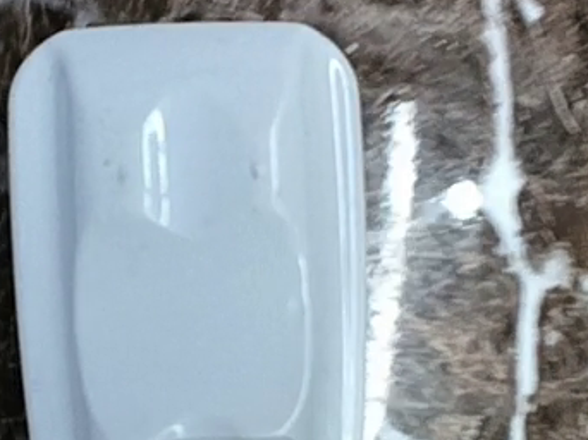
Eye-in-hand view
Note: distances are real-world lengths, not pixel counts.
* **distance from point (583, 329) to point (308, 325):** 0.11 m.
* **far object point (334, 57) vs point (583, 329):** Point (583, 329).
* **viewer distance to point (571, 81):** 0.16 m.
